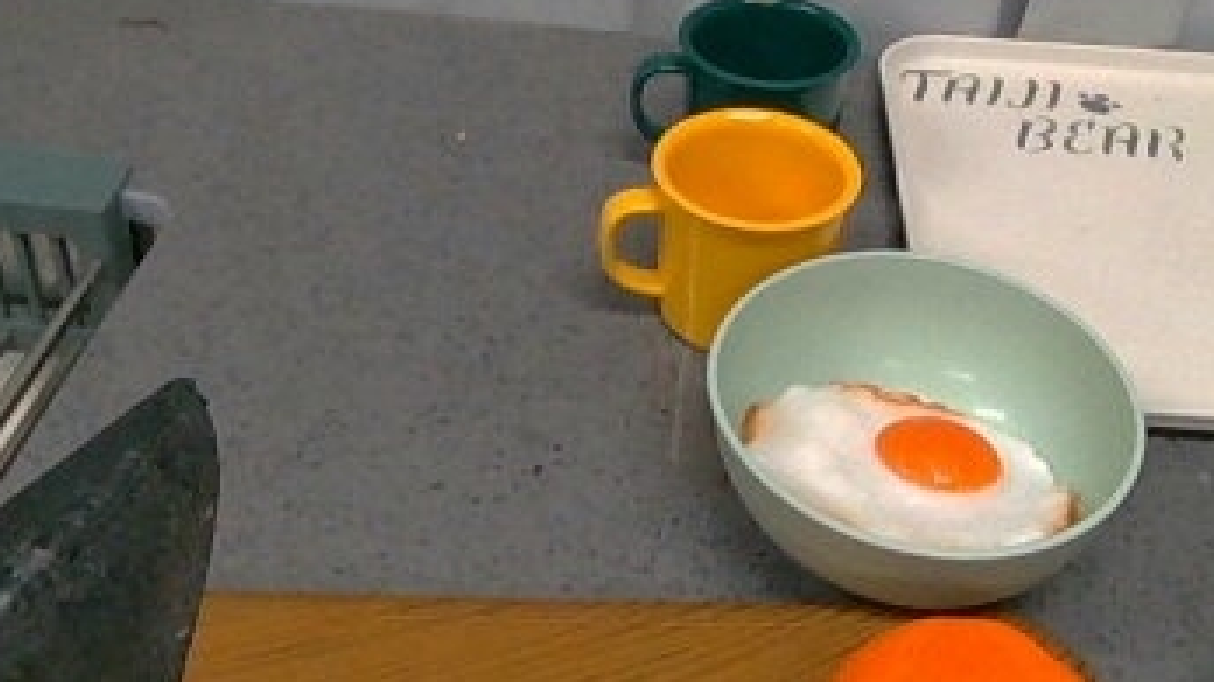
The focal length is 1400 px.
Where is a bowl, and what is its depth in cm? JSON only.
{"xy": [935, 330], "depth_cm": 48.0}
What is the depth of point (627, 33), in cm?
73.2
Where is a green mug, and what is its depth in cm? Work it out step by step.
Position in the image: (774, 33)
Edges: (635, 71), (858, 53)
Size in the image = √((858 − 635)² + (71 − 53)²) = 224 px
Actual size ≈ 9.4 cm
Distance from the camera = focal length × actual size ÷ size in the image = 1400 × 9.4 ÷ 224 = 58.8 cm
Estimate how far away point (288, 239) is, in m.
0.570
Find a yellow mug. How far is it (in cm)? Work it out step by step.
Position in the image: (750, 194)
Edges: (657, 299), (807, 119)
Size in the image = √((807 − 657)² + (299 − 119)²) = 234 px
Actual size ≈ 8.8 cm
Distance from the camera = focal length × actual size ÷ size in the image = 1400 × 8.8 ÷ 234 = 52.6 cm
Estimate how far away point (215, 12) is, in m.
0.730
